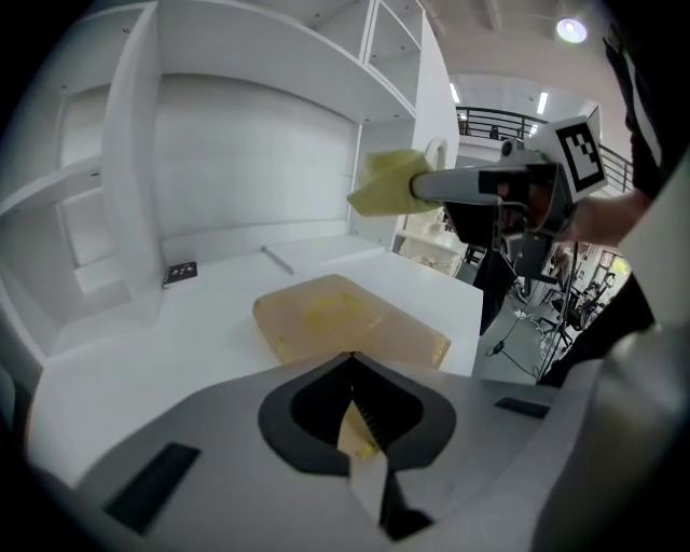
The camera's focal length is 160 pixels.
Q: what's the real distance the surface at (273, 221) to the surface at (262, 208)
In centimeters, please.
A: That's roughly 5.6 centimeters.
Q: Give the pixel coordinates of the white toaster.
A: I can't answer that: there isn't a white toaster in the photo.
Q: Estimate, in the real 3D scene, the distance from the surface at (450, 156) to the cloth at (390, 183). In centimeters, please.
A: I'd say 219.0 centimeters.
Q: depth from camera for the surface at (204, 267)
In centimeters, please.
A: The camera is 34.0 centimeters from the surface at (204, 267).
